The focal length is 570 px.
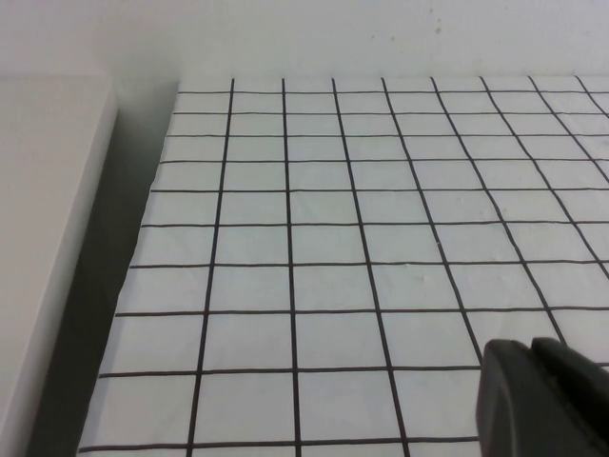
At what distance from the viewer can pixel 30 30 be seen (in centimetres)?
55.0

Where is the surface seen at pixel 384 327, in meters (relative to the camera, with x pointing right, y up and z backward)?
(0.046, -0.056, -0.333)

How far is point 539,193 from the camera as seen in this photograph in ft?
1.45

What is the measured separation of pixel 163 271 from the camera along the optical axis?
0.37 metres

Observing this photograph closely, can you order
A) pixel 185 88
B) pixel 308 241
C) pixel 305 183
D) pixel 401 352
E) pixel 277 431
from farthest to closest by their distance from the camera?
pixel 185 88, pixel 305 183, pixel 308 241, pixel 401 352, pixel 277 431

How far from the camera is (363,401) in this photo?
294 millimetres

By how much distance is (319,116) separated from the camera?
0.54m

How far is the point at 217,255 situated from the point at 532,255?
0.692ft

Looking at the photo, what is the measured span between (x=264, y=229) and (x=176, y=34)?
0.870ft

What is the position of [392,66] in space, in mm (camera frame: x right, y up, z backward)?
(90, 171, -595)

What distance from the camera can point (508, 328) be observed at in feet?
1.09

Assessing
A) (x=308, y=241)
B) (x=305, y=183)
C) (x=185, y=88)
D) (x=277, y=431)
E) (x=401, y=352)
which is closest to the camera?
(x=277, y=431)

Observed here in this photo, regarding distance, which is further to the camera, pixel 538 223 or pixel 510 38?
pixel 510 38

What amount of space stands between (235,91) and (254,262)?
257 millimetres

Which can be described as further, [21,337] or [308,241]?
[308,241]

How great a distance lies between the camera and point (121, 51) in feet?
1.86

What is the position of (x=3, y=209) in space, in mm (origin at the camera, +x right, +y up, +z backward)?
(-218, 15, -415)

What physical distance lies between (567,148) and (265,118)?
0.27 m

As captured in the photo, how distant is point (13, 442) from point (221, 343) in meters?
0.11

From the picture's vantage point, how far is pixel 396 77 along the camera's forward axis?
60.2 cm

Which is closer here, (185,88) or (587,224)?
(587,224)

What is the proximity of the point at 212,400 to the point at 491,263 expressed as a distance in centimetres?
20.1

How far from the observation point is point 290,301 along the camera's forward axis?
348 mm
